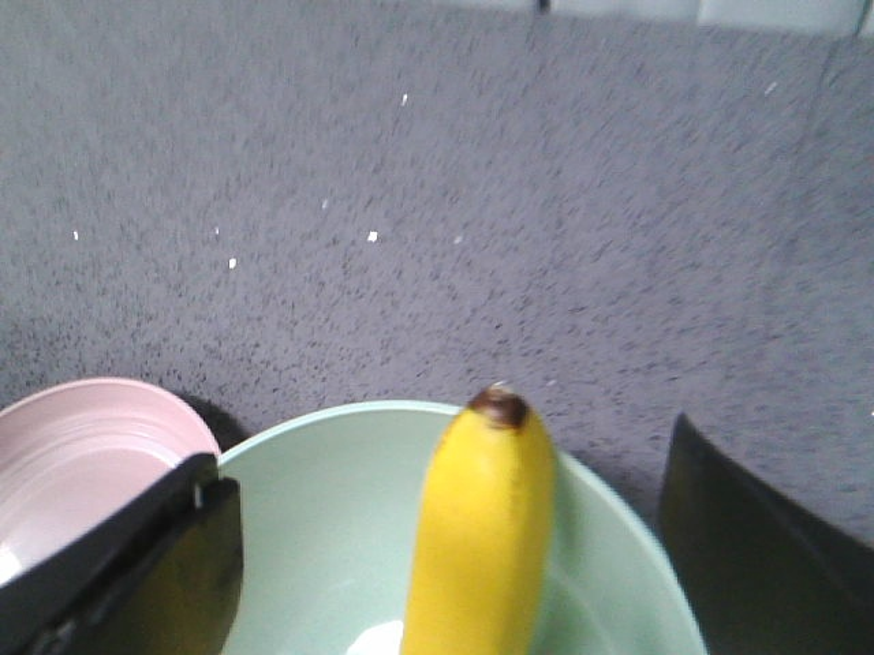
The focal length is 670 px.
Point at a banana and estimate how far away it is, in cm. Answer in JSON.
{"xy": [484, 531], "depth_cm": 18.7}
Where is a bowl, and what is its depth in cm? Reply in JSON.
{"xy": [332, 478], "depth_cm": 24.8}
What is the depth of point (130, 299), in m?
0.423
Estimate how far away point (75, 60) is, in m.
0.600
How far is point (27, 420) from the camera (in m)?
0.360
